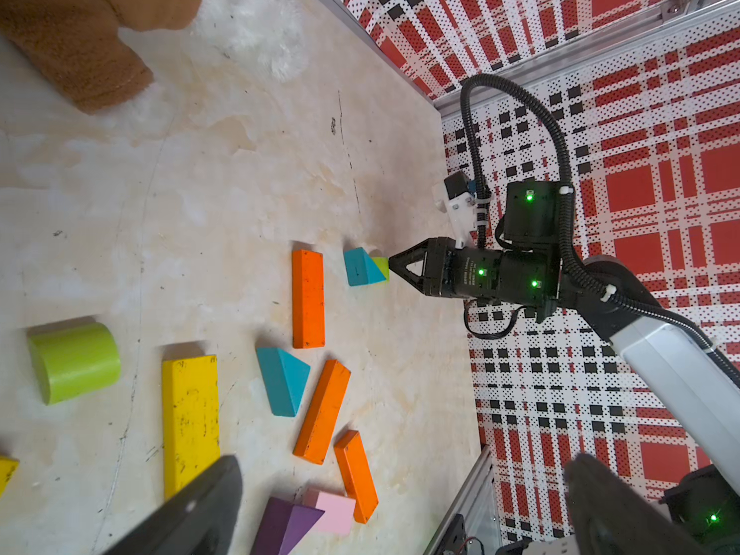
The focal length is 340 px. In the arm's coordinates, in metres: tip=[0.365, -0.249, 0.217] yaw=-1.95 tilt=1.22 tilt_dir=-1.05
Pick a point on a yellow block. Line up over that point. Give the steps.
Yellow block: at (190, 376)
Going straight down, the gripper lands at: (103, 444)
Gap right in the picture ≈ 0.032 m
Gap up in the picture ≈ 0.036 m
Picture right, in the arm's axes = (cos(yaw), sin(yaw)) = (cos(-1.95), sin(-1.95)) = (-0.370, -0.929)
Picture up, in the arm's axes = (-sin(yaw), cos(yaw)) = (0.929, -0.370)
Move = gap right * picture right + gap up * picture up = 0.032 * (-0.370, -0.929) + 0.036 * (0.929, -0.370) = (0.022, -0.043) m
Target = tip + move = (0.365, -0.249) + (0.022, -0.043) = (0.387, -0.292) m
Distance to move = sqrt(0.022^2 + (-0.043)^2) = 0.048 m
Lined up to begin with (within 0.02 m)? 0.048 >= 0.02, so no
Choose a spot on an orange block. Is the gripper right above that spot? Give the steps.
Orange block: at (316, 432)
Going straight down, the gripper lands at: (103, 444)
Gap right in the picture ≈ 0.157 m
Gap up in the picture ≈ 0.000 m
Picture right, in the arm's axes = (cos(yaw), sin(yaw)) = (cos(-1.95), sin(-1.95)) = (-0.370, -0.929)
Picture up, in the arm's axes = (-sin(yaw), cos(yaw)) = (0.929, -0.370)
Move = gap right * picture right + gap up * picture up = 0.157 * (-0.370, -0.929) + 0.000 * (0.929, -0.370) = (-0.058, -0.146) m
Target = tip + move = (0.365, -0.249) + (-0.058, -0.146) = (0.307, -0.395) m
Distance to move = sqrt((-0.058)^2 + (-0.146)^2) = 0.157 m
Lined up (within 0.02 m)? 0.157 >= 0.02, so no
